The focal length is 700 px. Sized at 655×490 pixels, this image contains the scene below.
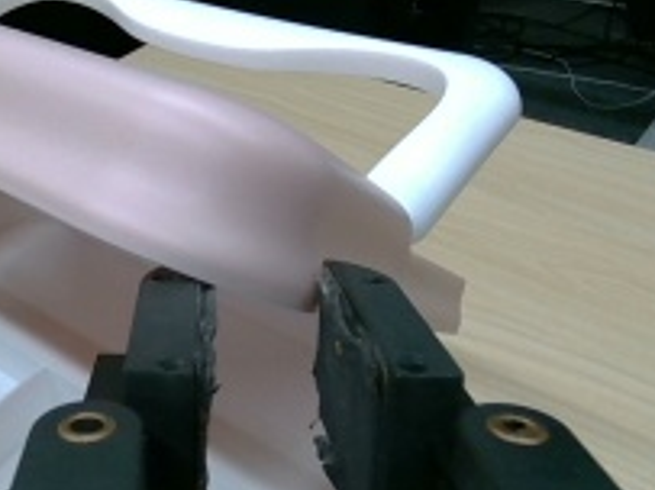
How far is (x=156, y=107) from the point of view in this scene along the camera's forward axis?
9.7cm

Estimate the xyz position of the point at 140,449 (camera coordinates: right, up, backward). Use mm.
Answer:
(-18, -19, -63)

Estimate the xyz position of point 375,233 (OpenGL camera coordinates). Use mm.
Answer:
(8, 2, -121)

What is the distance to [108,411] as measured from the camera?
6.8 centimetres

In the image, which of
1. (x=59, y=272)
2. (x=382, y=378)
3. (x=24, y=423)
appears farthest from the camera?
(x=59, y=272)

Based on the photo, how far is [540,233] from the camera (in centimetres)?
48.9

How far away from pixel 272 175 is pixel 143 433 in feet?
0.144

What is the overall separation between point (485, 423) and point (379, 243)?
0.053m

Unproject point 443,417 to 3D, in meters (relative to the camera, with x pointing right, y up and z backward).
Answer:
(0.012, -0.018, -0.076)

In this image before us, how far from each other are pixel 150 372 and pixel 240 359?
0.186m

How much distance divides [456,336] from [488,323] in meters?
0.022

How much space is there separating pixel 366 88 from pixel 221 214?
56.9 cm

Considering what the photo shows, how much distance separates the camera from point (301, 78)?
0.661m

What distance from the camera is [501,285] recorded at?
0.448 metres

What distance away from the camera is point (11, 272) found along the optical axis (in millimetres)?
284

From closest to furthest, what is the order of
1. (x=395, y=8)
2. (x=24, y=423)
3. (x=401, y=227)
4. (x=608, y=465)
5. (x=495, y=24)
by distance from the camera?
(x=401, y=227), (x=24, y=423), (x=608, y=465), (x=395, y=8), (x=495, y=24)

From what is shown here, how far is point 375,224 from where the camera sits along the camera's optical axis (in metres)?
0.120

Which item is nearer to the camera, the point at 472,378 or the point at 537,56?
the point at 472,378

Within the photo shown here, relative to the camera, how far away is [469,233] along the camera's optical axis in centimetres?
48.7

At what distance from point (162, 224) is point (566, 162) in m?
0.505

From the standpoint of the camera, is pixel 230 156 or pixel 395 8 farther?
pixel 395 8

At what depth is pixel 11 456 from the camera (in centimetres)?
21.4

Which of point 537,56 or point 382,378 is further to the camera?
point 537,56
